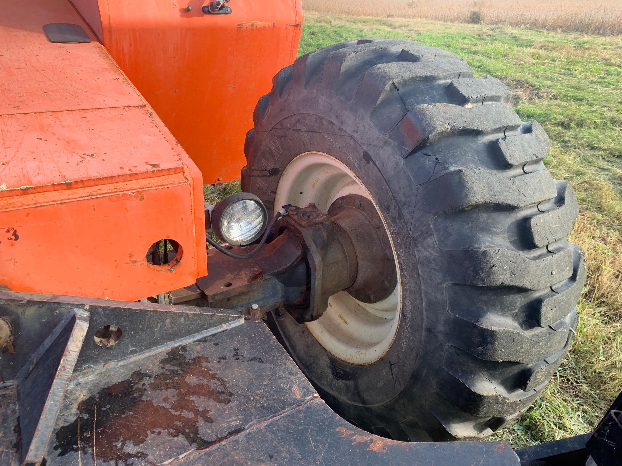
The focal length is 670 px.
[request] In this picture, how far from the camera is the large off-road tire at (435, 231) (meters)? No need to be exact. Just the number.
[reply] 1.6
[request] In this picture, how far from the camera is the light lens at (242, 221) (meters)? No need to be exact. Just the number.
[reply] 1.9
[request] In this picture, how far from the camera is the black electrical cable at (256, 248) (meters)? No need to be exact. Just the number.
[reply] 2.0
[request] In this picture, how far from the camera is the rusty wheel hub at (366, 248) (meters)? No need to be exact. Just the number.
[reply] 1.9
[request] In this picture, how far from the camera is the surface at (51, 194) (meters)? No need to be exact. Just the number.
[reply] 1.3
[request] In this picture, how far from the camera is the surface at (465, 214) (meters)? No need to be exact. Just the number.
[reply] 1.6
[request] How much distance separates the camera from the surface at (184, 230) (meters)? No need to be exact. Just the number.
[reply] 1.5
